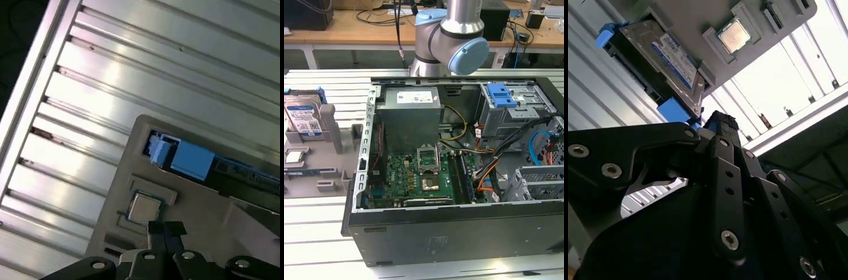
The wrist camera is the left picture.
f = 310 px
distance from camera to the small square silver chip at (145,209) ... 353 mm
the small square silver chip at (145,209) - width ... 33 mm
